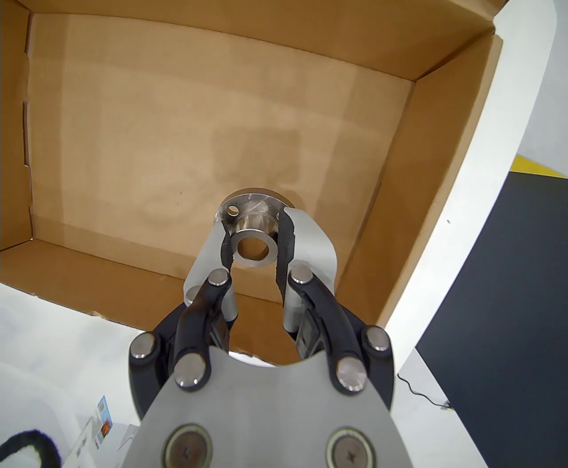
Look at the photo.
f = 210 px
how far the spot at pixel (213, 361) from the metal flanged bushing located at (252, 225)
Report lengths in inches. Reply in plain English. Best guess: 3.0in.
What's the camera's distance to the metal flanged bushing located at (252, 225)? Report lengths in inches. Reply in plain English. That's 5.0in.
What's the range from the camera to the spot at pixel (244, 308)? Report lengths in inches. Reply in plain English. The spot at pixel (244, 308) sits about 7.5in away.
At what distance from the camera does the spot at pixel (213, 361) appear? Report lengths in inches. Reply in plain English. I'd estimate 2.4in.
